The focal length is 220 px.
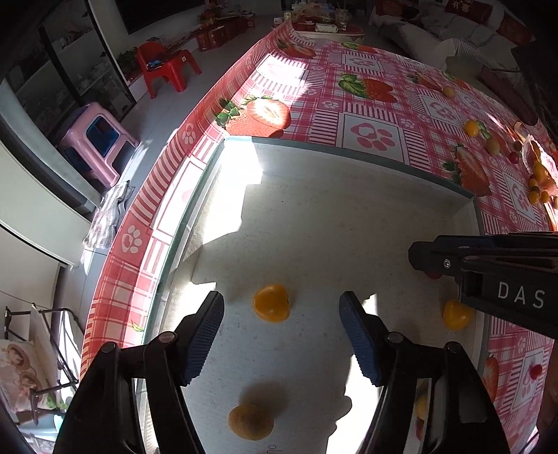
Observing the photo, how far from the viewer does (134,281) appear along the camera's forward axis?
0.390 feet

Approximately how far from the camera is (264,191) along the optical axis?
0.163m

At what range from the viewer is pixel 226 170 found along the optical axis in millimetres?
164

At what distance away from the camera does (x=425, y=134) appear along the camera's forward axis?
0.633ft

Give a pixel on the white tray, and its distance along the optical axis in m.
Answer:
(348, 217), 0.151 m

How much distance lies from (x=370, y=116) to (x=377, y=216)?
14.0 cm

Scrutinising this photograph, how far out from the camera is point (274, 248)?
0.144 m

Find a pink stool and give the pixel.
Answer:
(93, 139)

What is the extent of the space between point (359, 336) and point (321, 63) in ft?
1.291

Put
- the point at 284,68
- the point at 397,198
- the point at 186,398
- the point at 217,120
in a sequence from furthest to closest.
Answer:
the point at 284,68 → the point at 217,120 → the point at 397,198 → the point at 186,398

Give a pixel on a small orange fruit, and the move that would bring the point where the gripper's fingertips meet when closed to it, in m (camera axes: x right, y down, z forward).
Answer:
(271,303), offset (-0.005, 0.001, -0.014)

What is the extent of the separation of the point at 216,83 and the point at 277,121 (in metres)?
0.078

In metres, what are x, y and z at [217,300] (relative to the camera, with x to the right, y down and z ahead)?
(-0.033, 0.032, 0.104)

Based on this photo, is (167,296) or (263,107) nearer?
(167,296)

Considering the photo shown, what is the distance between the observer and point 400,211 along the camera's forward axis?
151 millimetres

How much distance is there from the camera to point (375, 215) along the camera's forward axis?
0.151 metres

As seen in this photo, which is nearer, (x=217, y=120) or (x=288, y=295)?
(x=288, y=295)

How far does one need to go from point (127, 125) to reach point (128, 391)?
6.286 feet

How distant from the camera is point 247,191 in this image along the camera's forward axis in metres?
0.163

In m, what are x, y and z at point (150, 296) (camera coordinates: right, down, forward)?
(-0.091, 0.040, 0.126)
